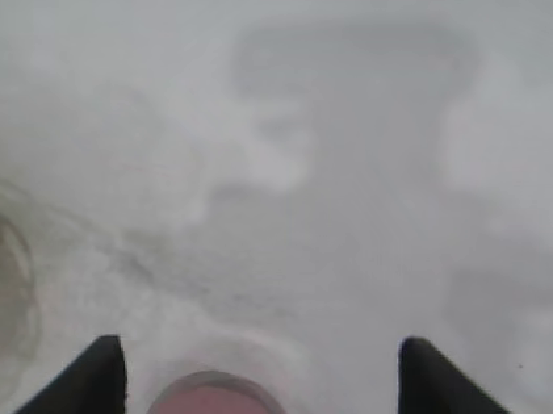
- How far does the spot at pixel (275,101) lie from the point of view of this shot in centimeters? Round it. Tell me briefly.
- Estimated at 24 cm.
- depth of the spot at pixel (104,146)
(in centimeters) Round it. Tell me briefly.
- Somewhere near 25 cm.
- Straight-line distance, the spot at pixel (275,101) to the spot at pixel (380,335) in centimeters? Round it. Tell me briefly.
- About 9 cm apart.
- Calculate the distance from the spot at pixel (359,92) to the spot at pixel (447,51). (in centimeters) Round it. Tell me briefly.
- They're about 3 cm apart.
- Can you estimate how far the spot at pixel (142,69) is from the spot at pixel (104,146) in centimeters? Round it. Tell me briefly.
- I get 3 cm.
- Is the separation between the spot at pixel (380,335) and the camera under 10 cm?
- nope
